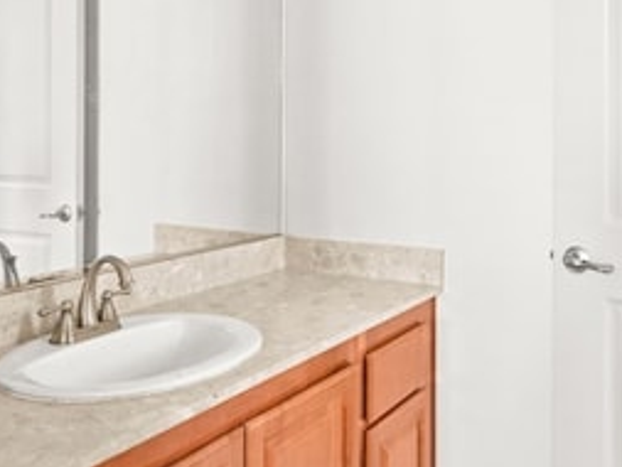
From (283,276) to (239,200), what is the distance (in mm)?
271

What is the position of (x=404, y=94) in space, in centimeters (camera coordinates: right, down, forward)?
(28, -42, 203)

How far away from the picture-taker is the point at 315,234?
7.42ft

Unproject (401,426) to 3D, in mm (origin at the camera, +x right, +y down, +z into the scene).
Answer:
(246, 491, 1920)

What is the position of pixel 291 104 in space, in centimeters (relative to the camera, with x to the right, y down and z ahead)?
(-6, -43, 226)

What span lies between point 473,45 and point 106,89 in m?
0.98

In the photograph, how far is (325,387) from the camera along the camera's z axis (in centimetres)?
159

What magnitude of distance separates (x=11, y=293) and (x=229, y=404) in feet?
1.79

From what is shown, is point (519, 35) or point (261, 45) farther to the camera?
point (261, 45)

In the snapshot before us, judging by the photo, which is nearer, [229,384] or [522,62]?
[229,384]

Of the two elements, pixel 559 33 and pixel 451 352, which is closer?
pixel 559 33

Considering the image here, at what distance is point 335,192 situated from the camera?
2209 mm

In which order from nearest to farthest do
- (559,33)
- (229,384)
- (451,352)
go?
(229,384)
(559,33)
(451,352)

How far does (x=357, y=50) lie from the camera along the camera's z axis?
82.7 inches

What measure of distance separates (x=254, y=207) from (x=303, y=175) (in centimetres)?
19

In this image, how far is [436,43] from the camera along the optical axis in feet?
6.41

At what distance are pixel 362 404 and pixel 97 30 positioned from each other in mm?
1102

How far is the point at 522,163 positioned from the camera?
6.15ft

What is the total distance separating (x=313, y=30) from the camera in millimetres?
2181

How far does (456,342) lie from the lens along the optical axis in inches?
80.6

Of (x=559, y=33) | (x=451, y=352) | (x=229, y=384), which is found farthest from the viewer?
(x=451, y=352)

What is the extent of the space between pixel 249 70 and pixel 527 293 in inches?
41.5

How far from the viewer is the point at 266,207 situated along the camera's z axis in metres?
2.26
